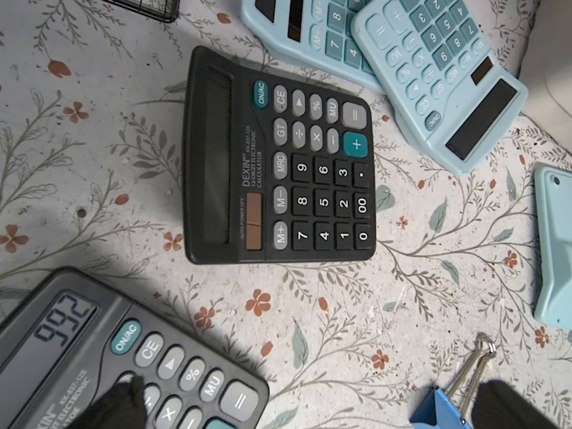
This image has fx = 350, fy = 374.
> am I lined up on the black calculator seen at (279,141) to within 5.1 cm
Return a boolean.
True
> Lateral shift needed to align the end effector with the blue calculator seen at (455,96)?
Right: 12.6 cm.
> Left of the end effector or right of it, where's the blue binder clip seen at (437,420)?
Right.
> Compute the distance along the gripper's forward axis from the finger tips to the black calculator seen at (279,141).
16.1 cm.
